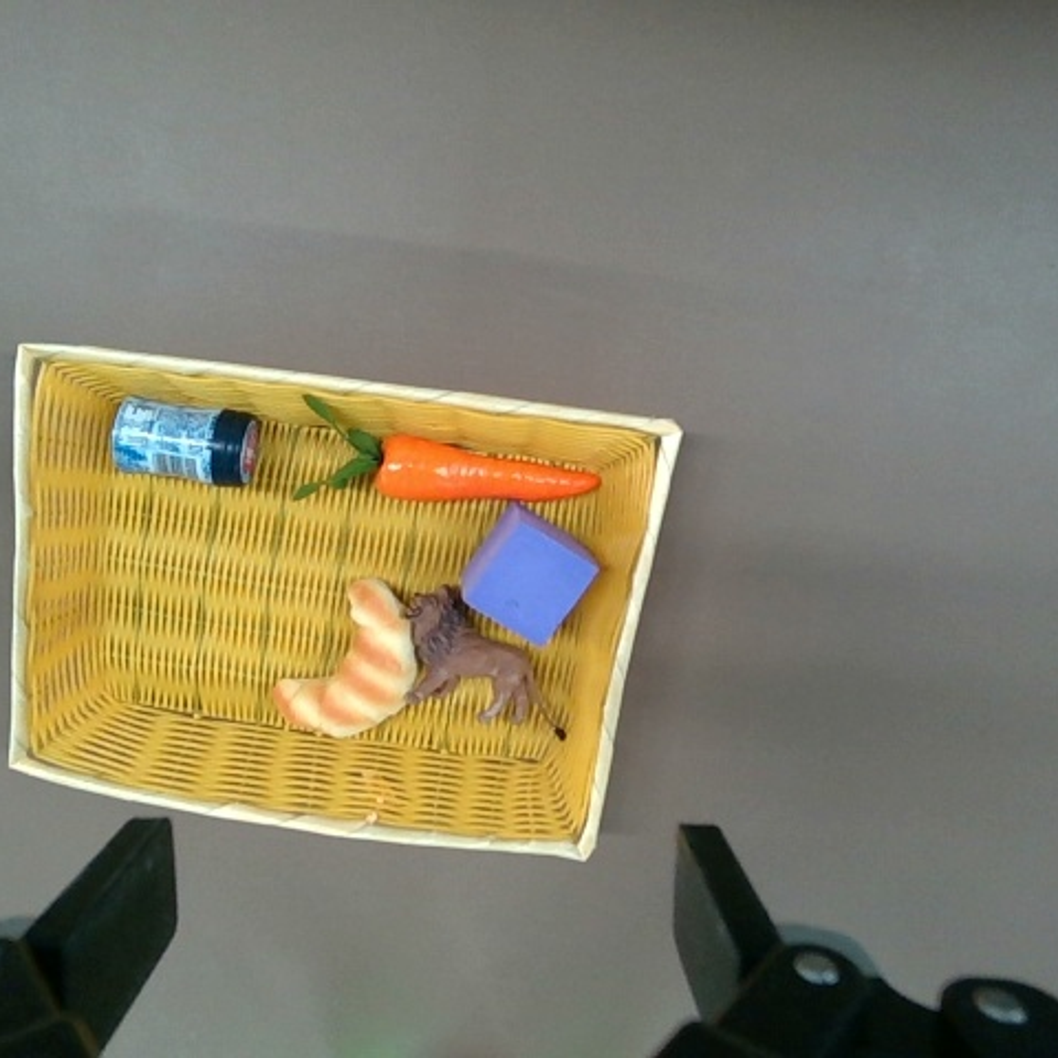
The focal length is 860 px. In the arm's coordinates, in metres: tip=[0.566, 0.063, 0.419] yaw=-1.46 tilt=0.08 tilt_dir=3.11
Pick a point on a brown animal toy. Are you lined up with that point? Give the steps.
Brown animal toy: pixel (474, 664)
Going straight down, the gripper lands at: (474, 503)
Gap right in the image ~ -0.001 m
Gap up in the image ~ -0.110 m
Image right, in the arm's axes = (cos(yaw), sin(yaw)) = (cos(-1.46), sin(-1.46)) = (0.111, -0.994)
Image up, in the arm's axes = (-sin(yaw), cos(yaw)) = (0.994, 0.111)
Move = gap right * image right + gap up * image up = -0.001 * (0.111, -0.994) + (-0.110) * (0.994, 0.111) = (-0.109, -0.011) m
New position = tip + move = (0.566, 0.063) + (-0.109, -0.011) = (0.457, 0.052) m
Length of the move = sqrt((-0.109)**2 + (-0.011)**2) = 0.110 m
Lined up (within 0.02 m)? 0.110 >= 0.02, so no
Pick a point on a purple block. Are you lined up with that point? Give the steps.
Purple block: pixel (530, 571)
Going straight down, the gripper lands at: (474, 503)
Gap right in the image ~ 0.035 m
Gap up in the image ~ -0.038 m
Image right, in the arm's axes = (cos(yaw), sin(yaw)) = (cos(-1.46), sin(-1.46)) = (0.111, -0.994)
Image up, in the arm's axes = (-sin(yaw), cos(yaw)) = (0.994, 0.111)
Move = gap right * image right + gap up * image up = 0.035 * (0.111, -0.994) + (-0.038) * (0.994, 0.111) = (-0.034, -0.039) m
New position = tip + move = (0.566, 0.063) + (-0.034, -0.039) = (0.532, 0.024) m
Length of the move = sqrt((-0.034)**2 + (-0.039)**2) = 0.052 m
Lined up (within 0.02 m)? 0.052 >= 0.02, so no
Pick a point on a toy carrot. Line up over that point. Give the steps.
Toy carrot: pixel (466, 472)
Going straight down, the gripper lands at: (474, 503)
Gap right in the image ~ -0.005 m
Gap up in the image ~ 0.021 m
Image right, in the arm's axes = (cos(yaw), sin(yaw)) = (cos(-1.46), sin(-1.46)) = (0.111, -0.994)
Image up, in the arm's axes = (-sin(yaw), cos(yaw)) = (0.994, 0.111)
Move = gap right * image right + gap up * image up = -0.005 * (0.111, -0.994) + 0.021 * (0.994, 0.111) = (0.020, 0.007) m
New position = tip + move = (0.566, 0.063) + (0.020, 0.007) = (0.586, 0.070) m
Length of the move = sqrt(0.020**2 + 0.007**2) = 0.021 m
Lined up before moving (within 0.02 m)? 0.021 >= 0.02, so no
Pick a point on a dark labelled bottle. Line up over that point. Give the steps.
Dark labelled bottle: pixel (184, 437)
Going straight down, the gripper lands at: (474, 503)
Gap right in the image ~ -0.175 m
Gap up in the image ~ 0.048 m
Image right, in the arm's axes = (cos(yaw), sin(yaw)) = (cos(-1.46), sin(-1.46)) = (0.111, -0.994)
Image up, in the arm's axes = (-sin(yaw), cos(yaw)) = (0.994, 0.111)
Move = gap right * image right + gap up * image up = -0.175 * (0.111, -0.994) + 0.048 * (0.994, 0.111) = (0.028, 0.179) m
New position = tip + move = (0.566, 0.063) + (0.028, 0.179) = (0.594, 0.242) m
Length of the move = sqrt(0.028**2 + 0.179**2) = 0.181 m
Lined up before moving (within 0.02 m)? 0.181 >= 0.02, so no
